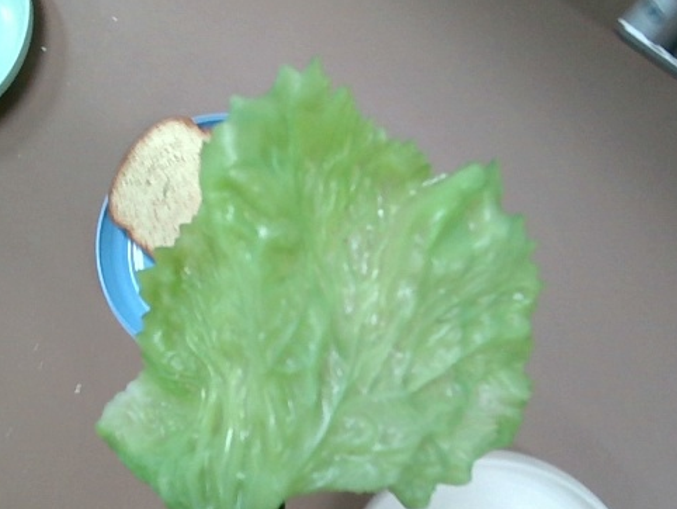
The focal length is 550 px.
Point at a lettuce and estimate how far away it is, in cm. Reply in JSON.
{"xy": [336, 336], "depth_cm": 12.8}
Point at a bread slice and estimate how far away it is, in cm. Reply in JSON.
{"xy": [155, 191], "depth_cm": 42.3}
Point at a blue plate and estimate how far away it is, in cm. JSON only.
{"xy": [121, 256], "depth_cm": 44.8}
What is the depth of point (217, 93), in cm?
46.5
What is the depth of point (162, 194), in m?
0.420
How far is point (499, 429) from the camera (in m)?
0.137
